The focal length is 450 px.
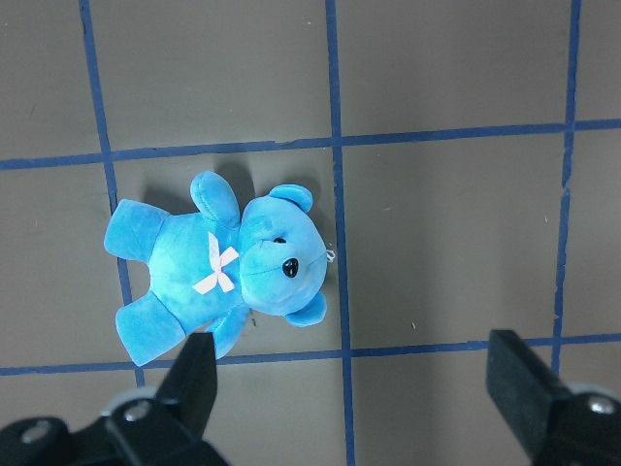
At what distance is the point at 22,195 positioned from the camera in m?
0.473

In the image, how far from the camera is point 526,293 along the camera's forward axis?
0.488 metres

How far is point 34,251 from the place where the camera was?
18.94 inches

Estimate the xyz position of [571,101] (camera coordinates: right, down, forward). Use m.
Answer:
(0.264, -0.134, 0.460)

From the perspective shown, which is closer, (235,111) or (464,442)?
(235,111)

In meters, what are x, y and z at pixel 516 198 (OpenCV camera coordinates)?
(0.213, -0.036, 0.474)

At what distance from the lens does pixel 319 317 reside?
45.6cm

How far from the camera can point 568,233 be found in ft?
1.571

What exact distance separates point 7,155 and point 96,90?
118mm

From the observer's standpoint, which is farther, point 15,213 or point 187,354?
point 15,213

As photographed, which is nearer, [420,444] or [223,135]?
[223,135]

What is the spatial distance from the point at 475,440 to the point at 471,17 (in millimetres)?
456

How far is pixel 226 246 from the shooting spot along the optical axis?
1.398 ft

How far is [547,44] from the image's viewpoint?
452mm

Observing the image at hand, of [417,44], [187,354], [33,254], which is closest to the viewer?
[187,354]

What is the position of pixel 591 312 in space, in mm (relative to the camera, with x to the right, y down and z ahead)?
(303, 88, 490)

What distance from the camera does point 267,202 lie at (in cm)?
43.5

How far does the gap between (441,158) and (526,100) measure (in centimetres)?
10.3

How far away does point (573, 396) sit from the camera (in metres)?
0.106

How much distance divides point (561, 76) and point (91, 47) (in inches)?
18.81

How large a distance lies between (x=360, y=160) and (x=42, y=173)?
334 mm

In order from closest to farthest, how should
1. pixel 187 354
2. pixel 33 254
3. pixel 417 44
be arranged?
pixel 187 354 < pixel 417 44 < pixel 33 254

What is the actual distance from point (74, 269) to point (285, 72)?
0.308 metres
